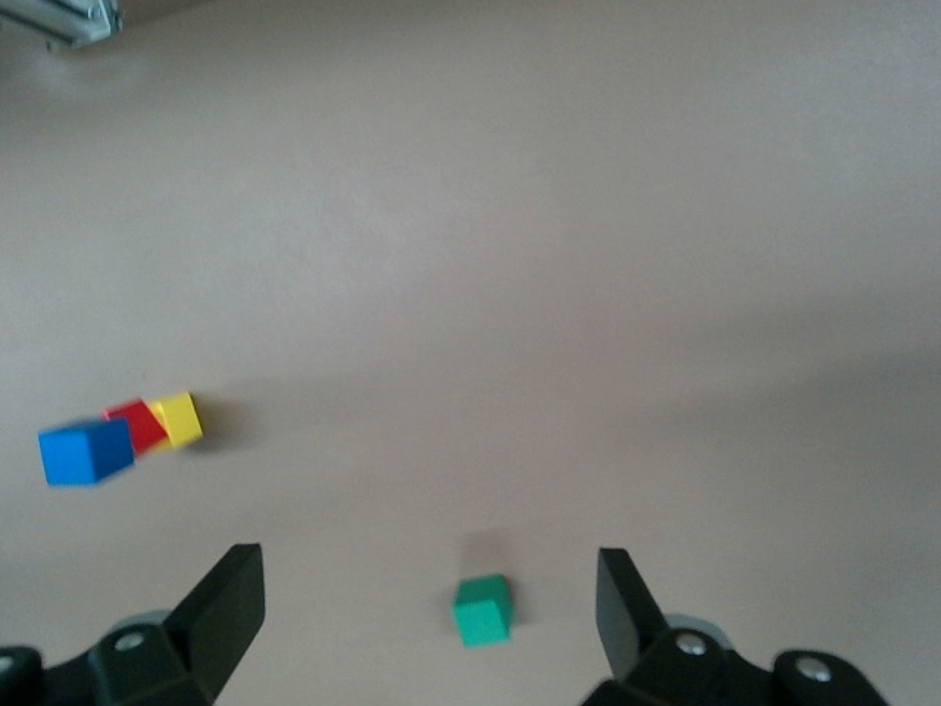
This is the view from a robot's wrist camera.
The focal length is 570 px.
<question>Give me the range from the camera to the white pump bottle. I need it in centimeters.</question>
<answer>white pump bottle not visible</answer>
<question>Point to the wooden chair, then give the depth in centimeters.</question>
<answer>wooden chair not found</answer>
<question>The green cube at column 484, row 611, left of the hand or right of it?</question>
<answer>right</answer>
